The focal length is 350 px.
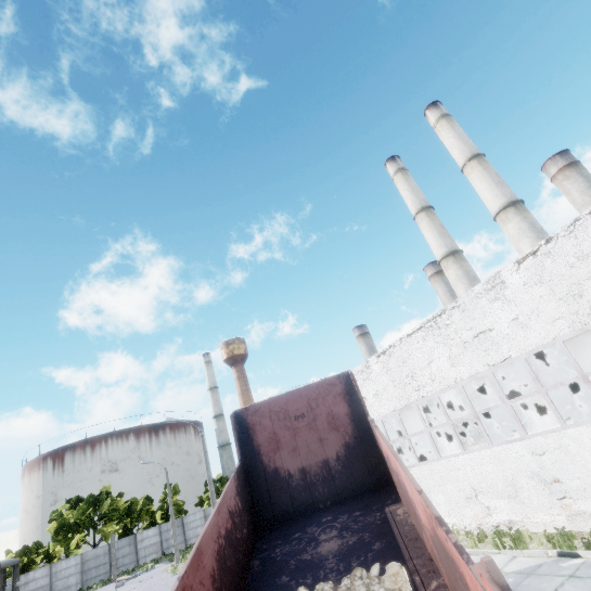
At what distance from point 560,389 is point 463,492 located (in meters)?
8.07

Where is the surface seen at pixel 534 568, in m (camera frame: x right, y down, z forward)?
(6.35, 7.28, 9.08)

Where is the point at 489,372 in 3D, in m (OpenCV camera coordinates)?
(7.09, 2.82, 12.51)

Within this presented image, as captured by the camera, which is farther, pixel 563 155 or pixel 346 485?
pixel 563 155

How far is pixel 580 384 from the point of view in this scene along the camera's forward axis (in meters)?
17.8

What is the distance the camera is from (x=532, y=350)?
36.9 feet

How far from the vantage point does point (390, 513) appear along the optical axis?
6.23 meters

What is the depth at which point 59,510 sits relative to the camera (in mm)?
47765

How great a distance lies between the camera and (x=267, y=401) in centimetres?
855

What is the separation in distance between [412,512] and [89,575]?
52.8 metres

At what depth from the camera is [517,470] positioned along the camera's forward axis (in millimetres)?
11733

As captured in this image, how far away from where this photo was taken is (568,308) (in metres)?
10.3

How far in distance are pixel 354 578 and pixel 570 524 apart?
9818mm

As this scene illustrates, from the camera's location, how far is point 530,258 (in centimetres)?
1117

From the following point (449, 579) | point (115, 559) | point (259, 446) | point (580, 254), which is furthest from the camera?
point (115, 559)

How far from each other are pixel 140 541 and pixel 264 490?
49416 millimetres

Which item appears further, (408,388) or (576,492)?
(408,388)

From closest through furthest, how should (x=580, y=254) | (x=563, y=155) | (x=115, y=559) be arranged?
(x=580, y=254) < (x=115, y=559) < (x=563, y=155)

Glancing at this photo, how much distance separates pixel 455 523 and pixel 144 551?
45.8 meters

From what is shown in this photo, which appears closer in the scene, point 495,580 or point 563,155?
point 495,580

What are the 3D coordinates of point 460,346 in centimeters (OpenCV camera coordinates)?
(646, 201, 1344)

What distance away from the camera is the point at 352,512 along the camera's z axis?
264 inches

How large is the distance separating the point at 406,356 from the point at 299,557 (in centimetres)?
1121
